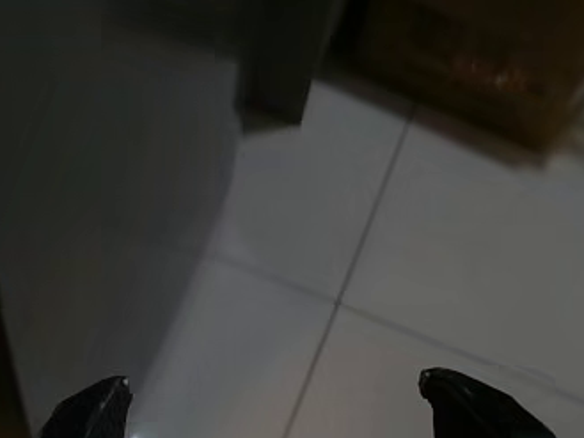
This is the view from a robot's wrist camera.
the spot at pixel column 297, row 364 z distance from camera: 34.3 in
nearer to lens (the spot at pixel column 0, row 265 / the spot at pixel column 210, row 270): The spot at pixel column 0, row 265
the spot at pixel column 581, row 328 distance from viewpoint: 38.8 in
